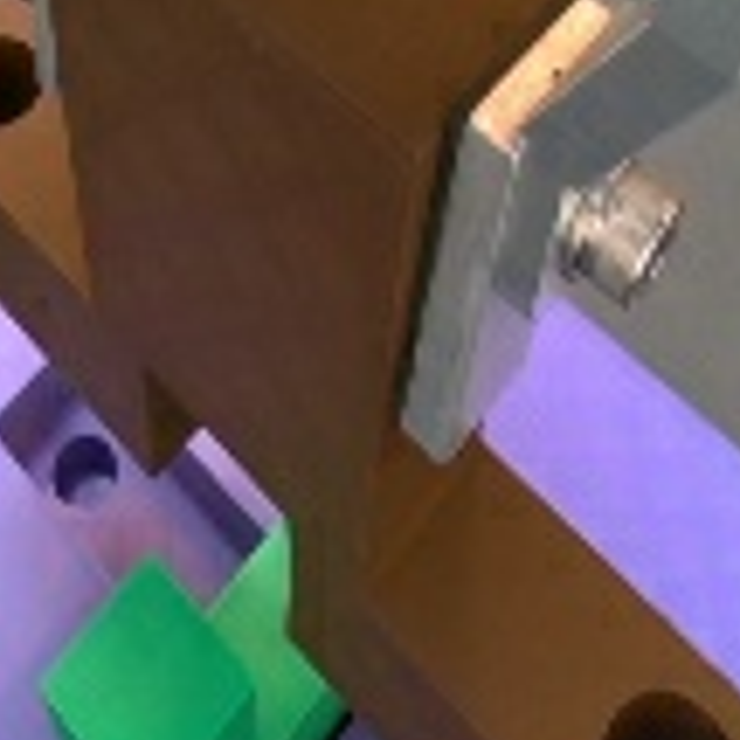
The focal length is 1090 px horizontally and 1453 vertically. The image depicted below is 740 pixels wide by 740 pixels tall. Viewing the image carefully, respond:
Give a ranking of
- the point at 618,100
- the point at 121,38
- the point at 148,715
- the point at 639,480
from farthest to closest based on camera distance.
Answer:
the point at 639,480 → the point at 148,715 → the point at 121,38 → the point at 618,100

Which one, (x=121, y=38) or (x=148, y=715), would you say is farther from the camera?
(x=148, y=715)

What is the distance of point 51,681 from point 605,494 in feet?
0.50

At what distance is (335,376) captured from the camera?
151 millimetres

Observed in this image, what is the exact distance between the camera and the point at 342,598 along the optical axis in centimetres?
18.4

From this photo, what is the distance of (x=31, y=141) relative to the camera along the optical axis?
0.21 metres

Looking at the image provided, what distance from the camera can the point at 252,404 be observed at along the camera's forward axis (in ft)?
0.56

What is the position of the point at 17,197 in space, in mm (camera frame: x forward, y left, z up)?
(208, 70, 26)

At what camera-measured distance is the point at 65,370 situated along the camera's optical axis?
226 mm

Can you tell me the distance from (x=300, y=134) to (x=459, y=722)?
0.08 metres

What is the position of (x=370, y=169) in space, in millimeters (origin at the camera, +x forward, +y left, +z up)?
(124, 0, 17)

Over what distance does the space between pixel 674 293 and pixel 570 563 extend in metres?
0.22

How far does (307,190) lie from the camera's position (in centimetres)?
13.4

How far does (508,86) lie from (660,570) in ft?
0.58

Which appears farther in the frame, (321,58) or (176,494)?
(176,494)

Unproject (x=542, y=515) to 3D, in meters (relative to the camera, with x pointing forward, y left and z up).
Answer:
(0.189, -0.029, -0.019)

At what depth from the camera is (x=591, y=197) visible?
0.12 metres

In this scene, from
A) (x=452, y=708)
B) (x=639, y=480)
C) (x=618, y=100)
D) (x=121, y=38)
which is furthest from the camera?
(x=639, y=480)

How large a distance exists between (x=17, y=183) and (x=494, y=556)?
4.20 inches

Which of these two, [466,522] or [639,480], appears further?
[639,480]

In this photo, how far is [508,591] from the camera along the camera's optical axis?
182 millimetres

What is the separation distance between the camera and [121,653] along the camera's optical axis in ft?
0.67

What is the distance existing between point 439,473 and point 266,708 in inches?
3.42
